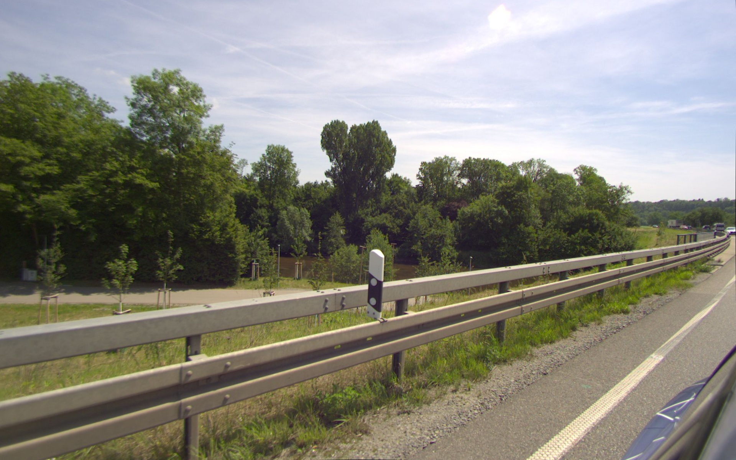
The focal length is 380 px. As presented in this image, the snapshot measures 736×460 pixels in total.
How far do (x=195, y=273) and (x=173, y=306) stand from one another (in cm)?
673

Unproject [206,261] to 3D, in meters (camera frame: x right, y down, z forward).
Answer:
(-14.49, 3.22, 35.27)

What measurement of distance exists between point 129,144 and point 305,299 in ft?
75.3

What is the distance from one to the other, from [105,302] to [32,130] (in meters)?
16.4

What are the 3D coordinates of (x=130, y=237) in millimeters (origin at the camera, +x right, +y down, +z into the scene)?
(-20013, 980, 32810)

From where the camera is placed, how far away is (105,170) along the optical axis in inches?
1238

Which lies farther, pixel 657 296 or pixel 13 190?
pixel 13 190

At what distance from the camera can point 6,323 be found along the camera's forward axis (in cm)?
1943

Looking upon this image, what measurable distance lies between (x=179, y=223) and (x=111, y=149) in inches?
334

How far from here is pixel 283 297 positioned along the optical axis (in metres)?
33.0

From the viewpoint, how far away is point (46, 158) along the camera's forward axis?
115ft

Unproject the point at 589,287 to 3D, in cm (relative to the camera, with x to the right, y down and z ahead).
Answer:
(370, 98, 622)

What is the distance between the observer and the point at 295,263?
133ft

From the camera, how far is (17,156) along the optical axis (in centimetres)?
2964

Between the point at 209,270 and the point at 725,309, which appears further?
the point at 209,270

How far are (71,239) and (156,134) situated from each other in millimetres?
11169

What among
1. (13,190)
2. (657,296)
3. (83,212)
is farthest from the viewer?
(83,212)

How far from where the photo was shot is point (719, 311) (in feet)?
22.4

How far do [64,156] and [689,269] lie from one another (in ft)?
136

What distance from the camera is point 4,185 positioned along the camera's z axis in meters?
28.6

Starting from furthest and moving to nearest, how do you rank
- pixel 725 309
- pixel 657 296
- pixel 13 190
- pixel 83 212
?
pixel 83 212, pixel 13 190, pixel 657 296, pixel 725 309

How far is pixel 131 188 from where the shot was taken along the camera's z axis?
38661mm

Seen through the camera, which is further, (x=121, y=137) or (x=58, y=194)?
(x=121, y=137)
